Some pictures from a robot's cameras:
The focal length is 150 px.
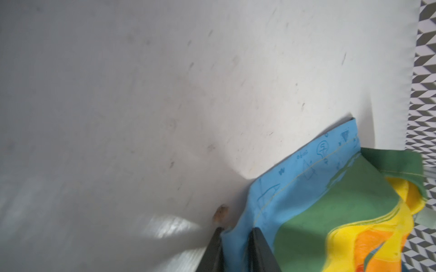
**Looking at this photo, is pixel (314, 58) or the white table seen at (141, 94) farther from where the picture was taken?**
pixel (314, 58)

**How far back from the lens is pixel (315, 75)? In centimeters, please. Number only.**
13.6

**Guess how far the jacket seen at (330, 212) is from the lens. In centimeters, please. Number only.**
13.6

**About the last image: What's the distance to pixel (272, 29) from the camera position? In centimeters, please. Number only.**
9.8

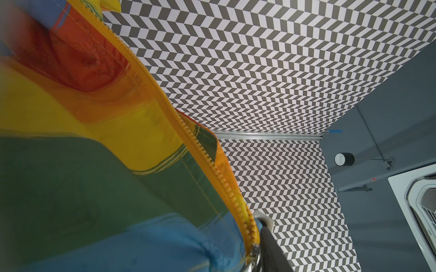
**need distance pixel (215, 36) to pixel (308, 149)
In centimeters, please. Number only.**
72.1

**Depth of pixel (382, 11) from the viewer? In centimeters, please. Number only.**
40.5

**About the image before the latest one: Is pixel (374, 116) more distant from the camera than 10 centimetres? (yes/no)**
Yes.

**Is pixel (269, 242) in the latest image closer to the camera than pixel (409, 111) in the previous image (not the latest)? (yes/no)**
Yes.

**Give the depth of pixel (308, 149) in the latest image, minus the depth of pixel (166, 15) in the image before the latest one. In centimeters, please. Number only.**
81.4

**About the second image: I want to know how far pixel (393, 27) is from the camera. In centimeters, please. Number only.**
44.0

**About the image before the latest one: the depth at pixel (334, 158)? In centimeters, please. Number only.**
16.1

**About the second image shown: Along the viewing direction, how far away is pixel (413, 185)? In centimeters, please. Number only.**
123.0

